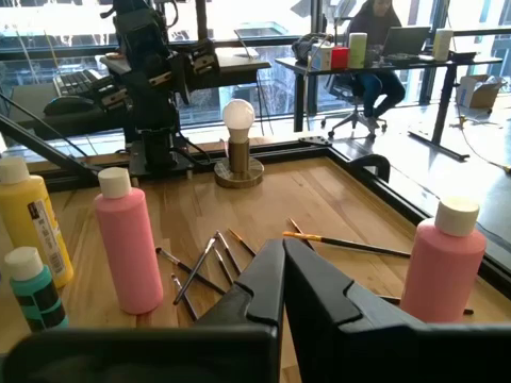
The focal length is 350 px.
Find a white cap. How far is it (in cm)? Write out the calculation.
Pixel: (457, 209)
Opposite edges: (452, 234), (461, 197)
Span in the image = √((461 − 452)² + (234 − 197)²) = 38 px
Physical span ≈ 2.9 cm
Depth = focal length × physical span ÷ span in the image = 350 × 2.9 ÷ 38 = 26.7 cm
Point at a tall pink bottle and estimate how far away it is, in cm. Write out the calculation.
Pixel: (121, 209)
Opposite edges: (105, 244), (151, 235)
Span in the image = √((151 − 105)² + (244 − 235)²) = 47 px
Physical span ≈ 4.4 cm
Depth = focal length × physical span ÷ span in the image = 350 × 4.4 ÷ 47 = 32.8 cm
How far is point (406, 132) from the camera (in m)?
3.468
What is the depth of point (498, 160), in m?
2.774
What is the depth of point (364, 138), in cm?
334.9
